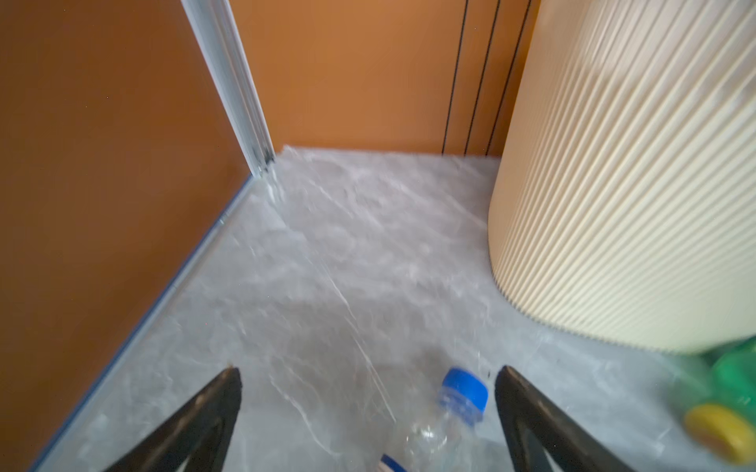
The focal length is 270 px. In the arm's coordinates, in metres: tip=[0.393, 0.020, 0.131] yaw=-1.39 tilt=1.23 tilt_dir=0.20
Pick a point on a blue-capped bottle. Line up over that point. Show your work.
Blue-capped bottle: at (431, 443)
Where the gripper would land: (377, 448)
Offset right in the image ~ 0.040 m
Offset up in the image ~ 0.002 m
Image right, in the arm's axes = (cos(yaw), sin(yaw)) = (cos(-1.39), sin(-1.39)) = (0.180, -0.984)
Image up, in the arm's axes = (-sin(yaw), cos(yaw)) = (0.984, 0.180)
Move = offset right * image right + offset up * image up = 0.040 * (0.180, -0.984) + 0.002 * (0.984, 0.180) = (0.009, -0.039) m
New position = tip + move = (0.393, 0.020) + (0.009, -0.039) = (0.402, -0.019) m
Distance to move = sqrt(0.009**2 + (-0.039)**2) = 0.040 m
Already lined up (within 0.02 m)? 0.040 >= 0.02, so no
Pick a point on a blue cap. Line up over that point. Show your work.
Blue cap: at (460, 380)
Where the gripper would land: (377, 448)
Offset right in the image ~ 0.061 m
Offset up in the image ~ 0.029 m
Image right, in the arm's axes = (cos(yaw), sin(yaw)) = (cos(-1.39), sin(-1.39)) = (0.180, -0.984)
Image up, in the arm's axes = (-sin(yaw), cos(yaw)) = (0.984, 0.180)
Move = offset right * image right + offset up * image up = 0.061 * (0.180, -0.984) + 0.029 * (0.984, 0.180) = (0.040, -0.055) m
New position = tip + move = (0.393, 0.020) + (0.040, -0.055) = (0.433, -0.035) m
Distance to move = sqrt(0.040**2 + (-0.055)**2) = 0.068 m
Already lined up (within 0.02 m)? 0.068 >= 0.02, so no
